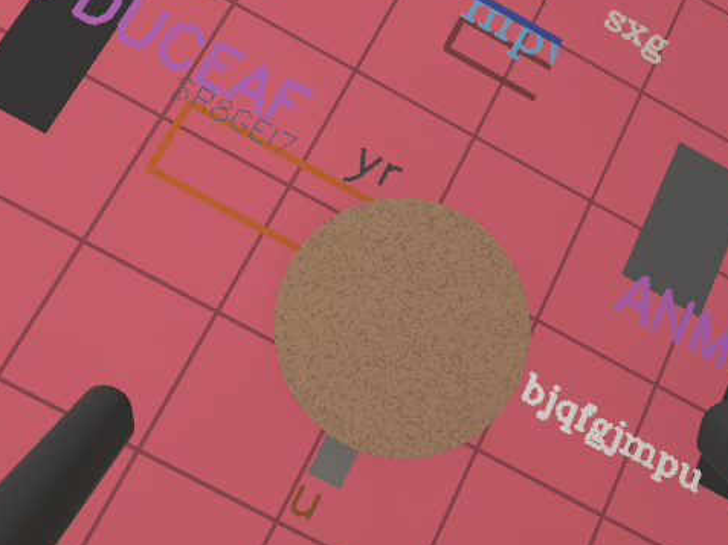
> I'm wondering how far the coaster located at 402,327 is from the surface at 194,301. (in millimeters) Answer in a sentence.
Measured point to point, the surface at 194,301 and the coaster located at 402,327 are 81 mm apart.
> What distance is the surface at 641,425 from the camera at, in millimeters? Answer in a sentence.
From the lens, the surface at 641,425 is about 215 mm away.
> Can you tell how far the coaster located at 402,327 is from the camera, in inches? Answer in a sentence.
The coaster located at 402,327 appears at a camera distance of 8.0 in.
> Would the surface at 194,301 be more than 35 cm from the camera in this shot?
No
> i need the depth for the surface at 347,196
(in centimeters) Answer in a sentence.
The surface at 347,196 appears at a camera distance of 21.2 cm.
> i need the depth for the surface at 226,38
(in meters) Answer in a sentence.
The surface at 226,38 sits 0.214 m from the camera.
